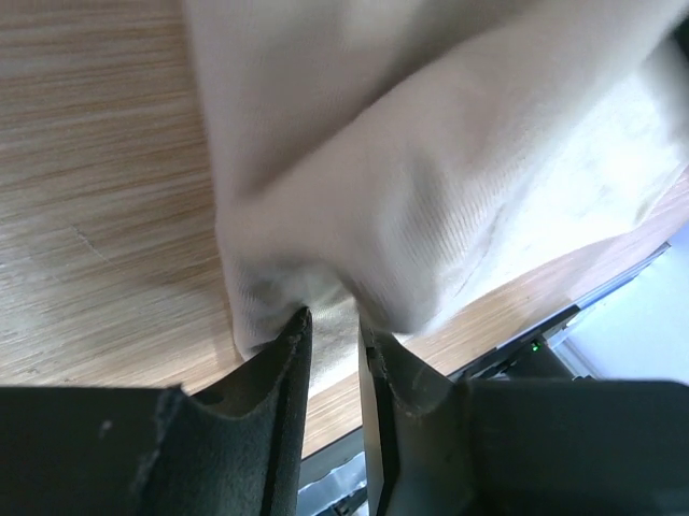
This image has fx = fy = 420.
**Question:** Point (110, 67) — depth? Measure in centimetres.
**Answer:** ~6.2 cm

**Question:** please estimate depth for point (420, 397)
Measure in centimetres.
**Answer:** ~4.0 cm

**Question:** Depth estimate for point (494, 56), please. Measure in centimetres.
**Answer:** ~9.3 cm

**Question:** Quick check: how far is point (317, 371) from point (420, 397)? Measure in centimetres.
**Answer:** ~17.1 cm

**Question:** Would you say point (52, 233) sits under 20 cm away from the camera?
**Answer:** yes

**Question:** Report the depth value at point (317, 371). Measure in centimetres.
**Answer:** ~20.4 cm

